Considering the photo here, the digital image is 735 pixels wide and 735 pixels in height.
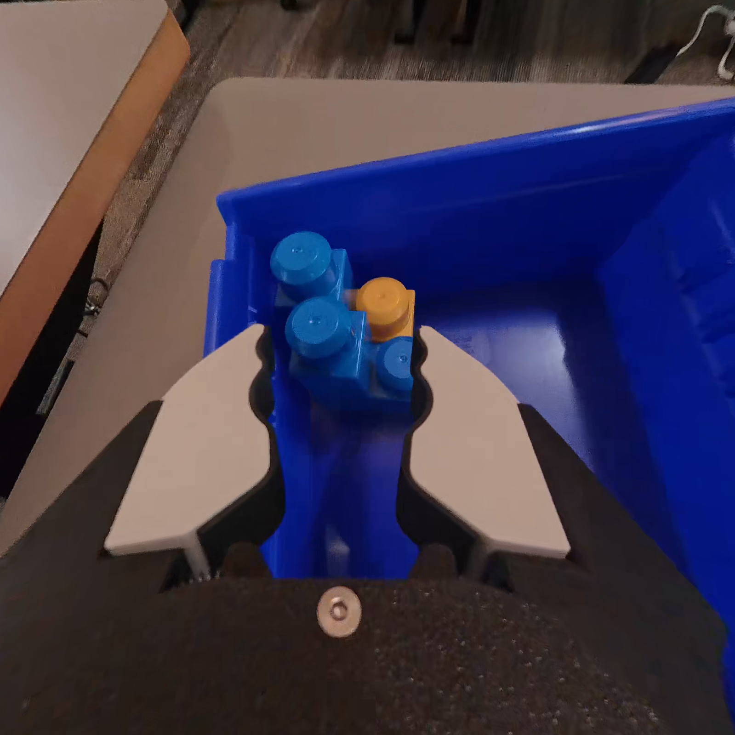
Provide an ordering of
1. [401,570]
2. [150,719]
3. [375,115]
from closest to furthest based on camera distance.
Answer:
[150,719] → [401,570] → [375,115]

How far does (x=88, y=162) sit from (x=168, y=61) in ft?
0.39

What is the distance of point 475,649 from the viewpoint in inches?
1.89

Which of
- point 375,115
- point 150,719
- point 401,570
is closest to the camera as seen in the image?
point 150,719

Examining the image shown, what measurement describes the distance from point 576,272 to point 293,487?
0.682 feet

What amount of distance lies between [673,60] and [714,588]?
5.277 ft

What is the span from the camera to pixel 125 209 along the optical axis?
4.060 feet

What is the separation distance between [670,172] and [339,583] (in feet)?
0.69

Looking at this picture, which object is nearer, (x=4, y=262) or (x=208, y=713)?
(x=208, y=713)

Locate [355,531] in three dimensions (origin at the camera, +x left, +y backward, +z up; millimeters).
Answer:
(8, -207, -90)

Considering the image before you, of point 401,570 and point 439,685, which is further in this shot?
point 401,570

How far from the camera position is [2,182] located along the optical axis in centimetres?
23.9

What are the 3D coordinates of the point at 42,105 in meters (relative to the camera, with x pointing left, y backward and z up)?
(0.248, -0.259, 0.198)

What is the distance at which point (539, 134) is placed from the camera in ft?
0.49

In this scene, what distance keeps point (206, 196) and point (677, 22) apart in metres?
1.72

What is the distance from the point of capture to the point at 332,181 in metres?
0.16

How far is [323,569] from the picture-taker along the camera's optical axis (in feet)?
0.67

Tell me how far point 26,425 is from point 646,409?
401 millimetres

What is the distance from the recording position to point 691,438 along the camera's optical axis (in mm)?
179

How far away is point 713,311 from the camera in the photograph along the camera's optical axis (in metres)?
0.16

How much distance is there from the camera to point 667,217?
0.18 metres

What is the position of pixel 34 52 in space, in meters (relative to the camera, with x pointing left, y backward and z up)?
(0.278, -0.282, 0.261)

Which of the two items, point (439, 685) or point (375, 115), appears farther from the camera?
point (375, 115)
